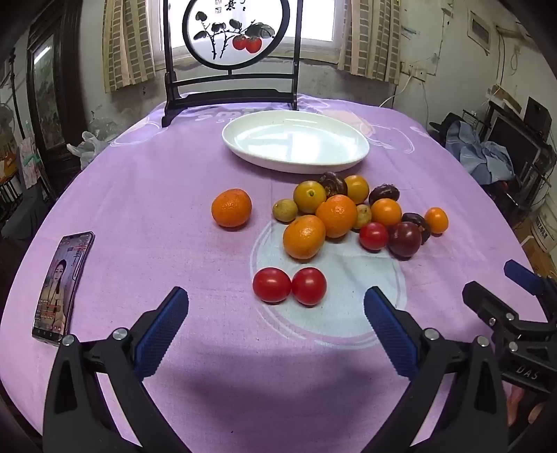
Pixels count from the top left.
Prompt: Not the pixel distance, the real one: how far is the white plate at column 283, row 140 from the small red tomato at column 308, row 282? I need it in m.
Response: 0.292 meters

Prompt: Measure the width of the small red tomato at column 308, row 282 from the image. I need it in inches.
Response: 1.1 inches

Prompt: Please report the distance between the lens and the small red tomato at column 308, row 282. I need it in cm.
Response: 16.1 centimeters

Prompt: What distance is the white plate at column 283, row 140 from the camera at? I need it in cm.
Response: 37.0 centimeters

